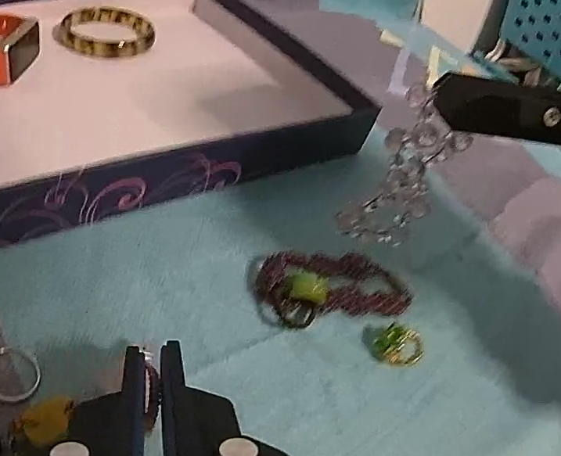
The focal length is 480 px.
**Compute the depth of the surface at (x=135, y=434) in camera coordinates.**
Somewhere near 8.3 cm.

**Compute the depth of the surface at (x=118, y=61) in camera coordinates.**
Around 26.2 cm.

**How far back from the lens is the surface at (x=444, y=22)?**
About 75.2 cm.

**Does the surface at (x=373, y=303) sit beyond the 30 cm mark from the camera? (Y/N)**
N

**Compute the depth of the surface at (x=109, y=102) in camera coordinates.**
Close to 23.1 cm.

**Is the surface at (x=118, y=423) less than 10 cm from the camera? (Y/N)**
Y

